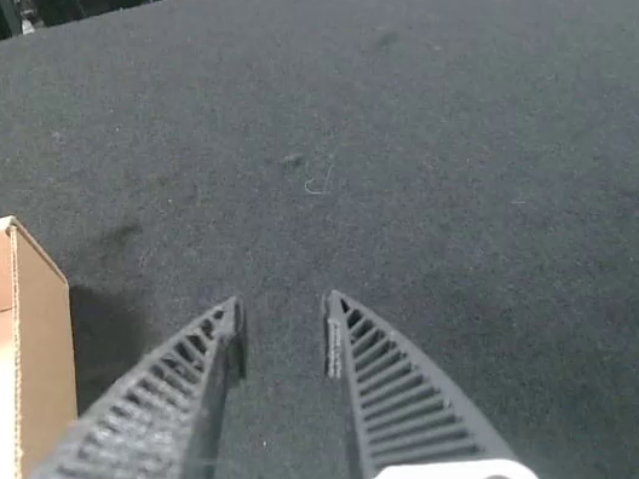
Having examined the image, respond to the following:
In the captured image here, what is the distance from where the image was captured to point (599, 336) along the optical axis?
214 mm

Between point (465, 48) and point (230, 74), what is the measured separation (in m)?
0.133

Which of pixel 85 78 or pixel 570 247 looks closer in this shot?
pixel 570 247

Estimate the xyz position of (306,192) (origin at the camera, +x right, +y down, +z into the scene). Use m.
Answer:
(-0.006, -0.022, 0.263)

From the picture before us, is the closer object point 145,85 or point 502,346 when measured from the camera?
point 502,346

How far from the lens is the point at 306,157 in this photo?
0.905 ft

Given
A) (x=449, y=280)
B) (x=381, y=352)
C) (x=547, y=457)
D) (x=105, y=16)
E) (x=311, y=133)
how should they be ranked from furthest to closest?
(x=105, y=16) → (x=311, y=133) → (x=449, y=280) → (x=547, y=457) → (x=381, y=352)

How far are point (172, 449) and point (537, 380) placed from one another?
161 mm

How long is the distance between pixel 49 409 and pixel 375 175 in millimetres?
170

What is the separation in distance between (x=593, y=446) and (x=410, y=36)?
0.231 m

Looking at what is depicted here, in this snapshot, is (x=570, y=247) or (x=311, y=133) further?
(x=311, y=133)

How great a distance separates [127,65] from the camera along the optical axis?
327 millimetres

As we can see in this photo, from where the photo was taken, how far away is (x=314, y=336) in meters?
0.222

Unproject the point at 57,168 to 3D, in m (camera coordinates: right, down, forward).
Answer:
(-0.138, -0.037, 0.285)

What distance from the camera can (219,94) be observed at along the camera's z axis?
306mm

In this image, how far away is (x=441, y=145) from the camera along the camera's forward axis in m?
0.273

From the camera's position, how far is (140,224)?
0.260 m

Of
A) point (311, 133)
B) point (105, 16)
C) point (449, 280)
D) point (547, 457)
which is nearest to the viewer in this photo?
point (547, 457)

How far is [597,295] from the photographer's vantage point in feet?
0.733

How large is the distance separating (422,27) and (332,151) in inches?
4.24

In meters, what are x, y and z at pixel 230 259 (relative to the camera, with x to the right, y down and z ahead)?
(-0.040, 0.009, 0.245)

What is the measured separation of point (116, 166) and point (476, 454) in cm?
24.7

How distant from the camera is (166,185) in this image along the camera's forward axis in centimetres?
27.2
